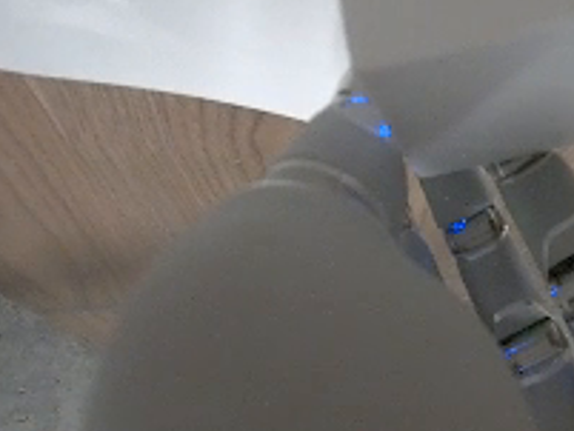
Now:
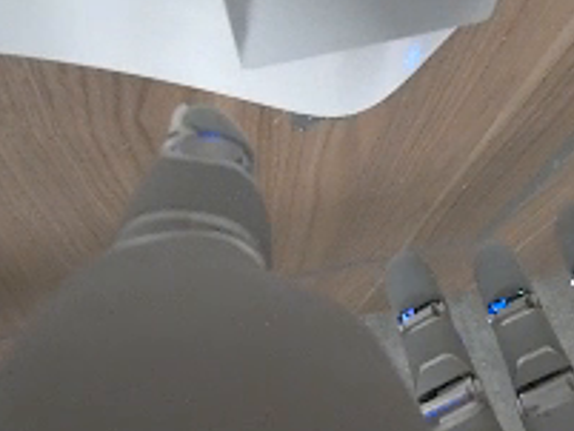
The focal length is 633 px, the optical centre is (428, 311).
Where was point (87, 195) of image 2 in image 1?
[193, 200]
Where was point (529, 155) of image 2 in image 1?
out of view
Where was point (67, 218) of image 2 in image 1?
[171, 218]
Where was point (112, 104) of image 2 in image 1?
[227, 124]
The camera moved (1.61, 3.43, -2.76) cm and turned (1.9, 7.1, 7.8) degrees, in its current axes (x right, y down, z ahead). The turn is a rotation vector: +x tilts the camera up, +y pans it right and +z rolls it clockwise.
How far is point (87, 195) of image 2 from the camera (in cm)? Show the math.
Match in image 1: (193, 200)
Lens distortion: small, but non-square pixels can throw off triangulation
Depth by eye ≈ 33.5 cm
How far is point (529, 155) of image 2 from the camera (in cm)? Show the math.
Match in image 1: out of view, so can't triangulate
Depth by eye ≈ 47.2 cm
